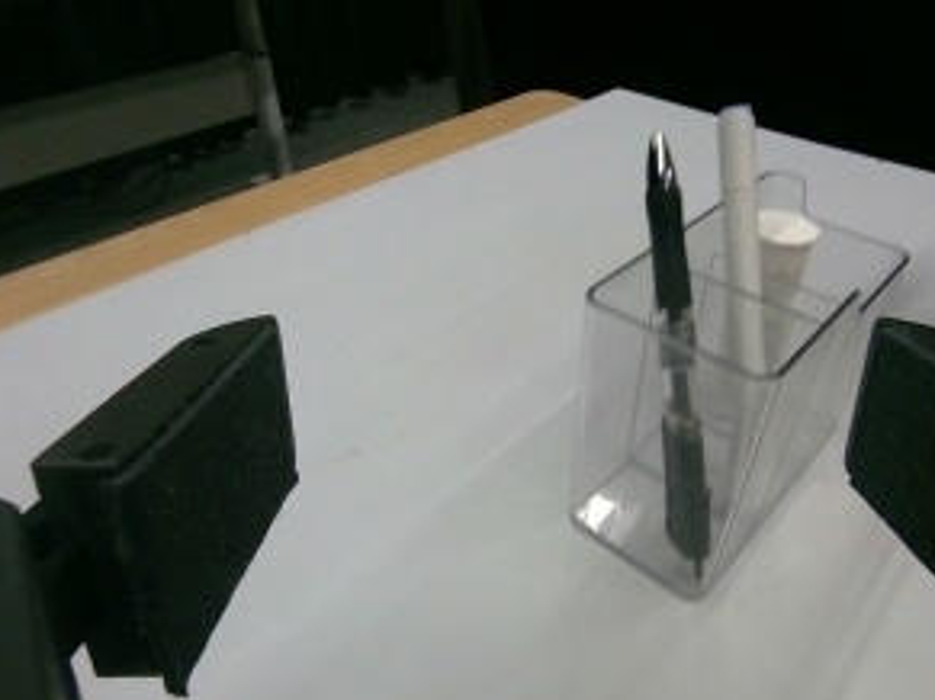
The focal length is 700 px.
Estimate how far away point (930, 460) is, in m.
0.09
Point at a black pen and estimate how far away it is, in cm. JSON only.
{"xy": [682, 447], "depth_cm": 20.5}
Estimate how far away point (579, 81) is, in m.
1.29
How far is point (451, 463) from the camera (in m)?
0.29
